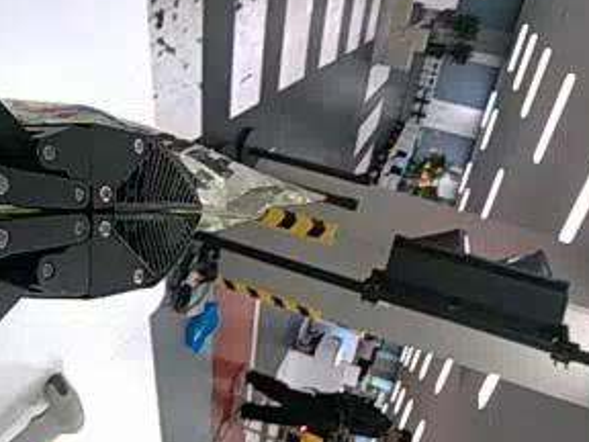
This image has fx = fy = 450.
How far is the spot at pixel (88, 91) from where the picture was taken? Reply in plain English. About 63 cm from the camera.
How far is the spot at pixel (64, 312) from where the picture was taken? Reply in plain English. About 72 cm from the camera.
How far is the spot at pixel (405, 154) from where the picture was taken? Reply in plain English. About 1104 cm from the camera.
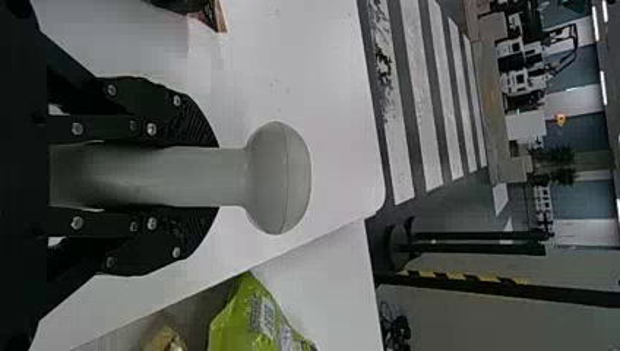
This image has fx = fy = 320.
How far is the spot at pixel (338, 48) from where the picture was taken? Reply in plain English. About 48 cm from the camera.
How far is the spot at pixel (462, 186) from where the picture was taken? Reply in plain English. About 406 cm from the camera.
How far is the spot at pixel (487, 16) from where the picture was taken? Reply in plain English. About 557 cm from the camera.
